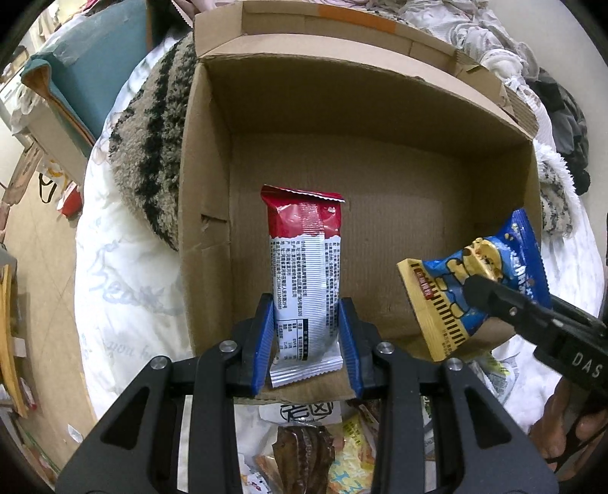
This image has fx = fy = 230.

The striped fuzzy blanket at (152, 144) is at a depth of 6.2 in.
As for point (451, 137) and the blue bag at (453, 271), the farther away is point (451, 137).
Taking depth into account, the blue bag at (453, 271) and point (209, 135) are 6.7 in apart.
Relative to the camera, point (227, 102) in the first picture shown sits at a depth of 5.0 in.
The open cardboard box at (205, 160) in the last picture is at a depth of 4.5 in.
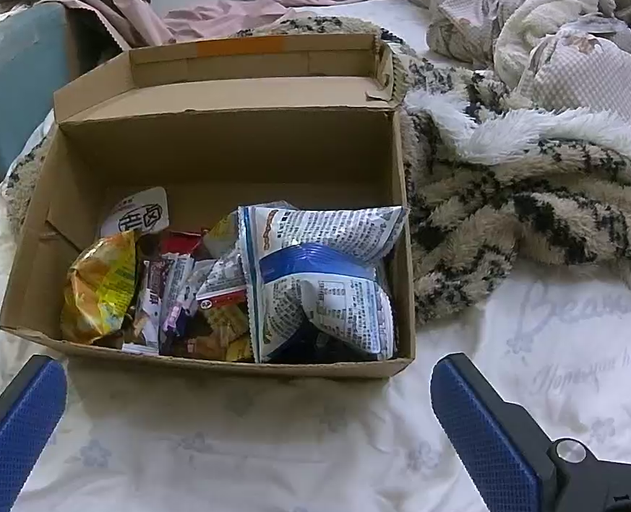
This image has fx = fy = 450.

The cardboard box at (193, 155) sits 14.4 in from the camera.
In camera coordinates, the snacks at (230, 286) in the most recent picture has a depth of 12.0 in.
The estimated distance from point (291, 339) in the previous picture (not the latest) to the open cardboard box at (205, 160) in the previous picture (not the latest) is 4.2 in.
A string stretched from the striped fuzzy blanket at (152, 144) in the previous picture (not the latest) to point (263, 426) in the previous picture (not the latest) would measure 10.4 in.
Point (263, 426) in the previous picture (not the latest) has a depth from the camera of 6.2 in.
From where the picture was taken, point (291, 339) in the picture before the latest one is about 4.4 in away.
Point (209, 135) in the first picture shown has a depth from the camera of 4.6 in.
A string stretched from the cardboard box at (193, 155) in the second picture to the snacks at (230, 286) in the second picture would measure 5.2 in.
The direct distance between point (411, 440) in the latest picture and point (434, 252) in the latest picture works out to 6.4 in.
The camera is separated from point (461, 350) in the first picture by 5.4 in.
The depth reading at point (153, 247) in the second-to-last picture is 7.9 in.
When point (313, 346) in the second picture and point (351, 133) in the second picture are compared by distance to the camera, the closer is point (313, 346) in the second picture.
